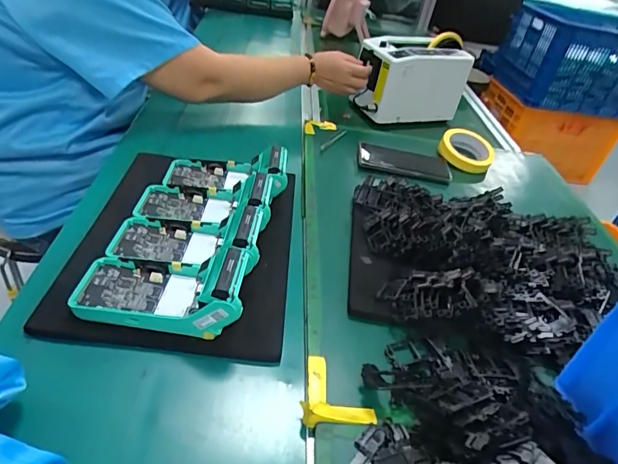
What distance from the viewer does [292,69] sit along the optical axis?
0.85 m

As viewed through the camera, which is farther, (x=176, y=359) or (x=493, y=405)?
(x=176, y=359)

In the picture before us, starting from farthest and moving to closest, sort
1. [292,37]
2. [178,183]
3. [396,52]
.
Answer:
[292,37] > [396,52] > [178,183]

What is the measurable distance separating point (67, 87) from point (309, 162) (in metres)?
0.40

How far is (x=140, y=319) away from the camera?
419mm

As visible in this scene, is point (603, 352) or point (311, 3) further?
point (311, 3)

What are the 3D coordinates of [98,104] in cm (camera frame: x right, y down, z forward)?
(-34.1, -20.6, 69.8)

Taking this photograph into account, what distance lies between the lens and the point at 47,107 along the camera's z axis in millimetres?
679

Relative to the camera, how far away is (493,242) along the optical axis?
573mm

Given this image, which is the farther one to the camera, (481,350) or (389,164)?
(389,164)

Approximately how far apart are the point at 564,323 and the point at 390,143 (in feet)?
1.47

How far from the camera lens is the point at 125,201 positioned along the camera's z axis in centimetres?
55.4

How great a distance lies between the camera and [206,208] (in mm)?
597

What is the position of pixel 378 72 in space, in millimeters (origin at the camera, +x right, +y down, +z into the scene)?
(139, -319, 862)

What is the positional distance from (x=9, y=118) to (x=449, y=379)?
0.75 m

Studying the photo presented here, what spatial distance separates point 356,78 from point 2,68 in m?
0.61

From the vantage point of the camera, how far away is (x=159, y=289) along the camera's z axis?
45.2 cm

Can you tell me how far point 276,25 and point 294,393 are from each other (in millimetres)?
1020

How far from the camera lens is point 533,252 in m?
0.57

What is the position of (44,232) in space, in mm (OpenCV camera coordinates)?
(-473, 1, 773)

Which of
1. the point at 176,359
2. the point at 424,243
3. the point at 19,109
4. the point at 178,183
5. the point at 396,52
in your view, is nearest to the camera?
the point at 176,359

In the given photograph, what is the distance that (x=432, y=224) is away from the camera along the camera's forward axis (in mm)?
566

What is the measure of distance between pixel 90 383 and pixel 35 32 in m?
0.49
